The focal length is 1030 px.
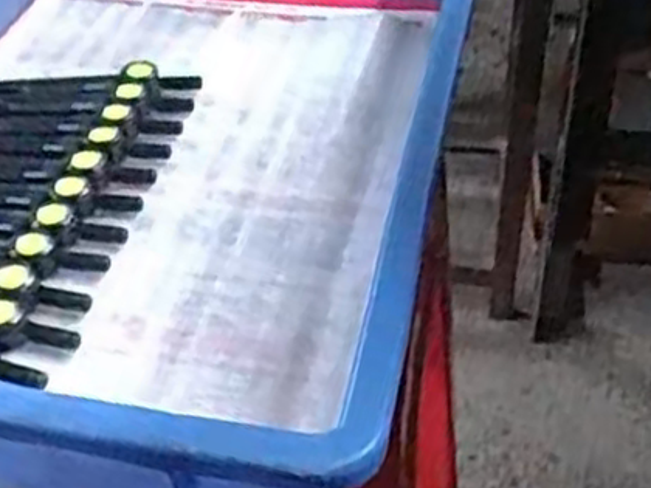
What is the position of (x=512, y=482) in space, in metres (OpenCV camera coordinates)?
(0.169, 0.217, 0.948)

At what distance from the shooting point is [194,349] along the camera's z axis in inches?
16.09

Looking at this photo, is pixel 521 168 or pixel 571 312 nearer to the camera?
pixel 571 312

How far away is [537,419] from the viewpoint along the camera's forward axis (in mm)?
995

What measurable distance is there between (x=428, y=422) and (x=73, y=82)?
0.33m

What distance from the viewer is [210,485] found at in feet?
0.97

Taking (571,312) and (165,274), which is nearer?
(165,274)

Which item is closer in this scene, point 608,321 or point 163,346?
point 163,346

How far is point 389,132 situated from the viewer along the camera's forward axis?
509 millimetres

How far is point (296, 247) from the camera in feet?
1.49

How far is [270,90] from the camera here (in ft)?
1.82

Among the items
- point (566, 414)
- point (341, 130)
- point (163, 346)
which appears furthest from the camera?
point (566, 414)

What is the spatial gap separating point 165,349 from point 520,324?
0.74 meters

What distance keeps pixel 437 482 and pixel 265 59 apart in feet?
1.06

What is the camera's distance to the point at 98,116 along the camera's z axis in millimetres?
526

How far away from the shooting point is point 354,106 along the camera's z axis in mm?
531

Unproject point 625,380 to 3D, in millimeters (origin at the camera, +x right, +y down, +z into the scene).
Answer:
(298, 135, 1041)

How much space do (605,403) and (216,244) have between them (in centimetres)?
66.7

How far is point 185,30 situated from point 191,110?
10.1 centimetres

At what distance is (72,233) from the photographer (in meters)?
0.45

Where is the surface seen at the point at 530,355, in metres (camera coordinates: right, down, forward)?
(0.209, 0.114, 1.062)

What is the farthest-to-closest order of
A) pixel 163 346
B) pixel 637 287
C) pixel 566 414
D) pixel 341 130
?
pixel 637 287 > pixel 566 414 > pixel 341 130 > pixel 163 346

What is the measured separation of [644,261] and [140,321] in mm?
837
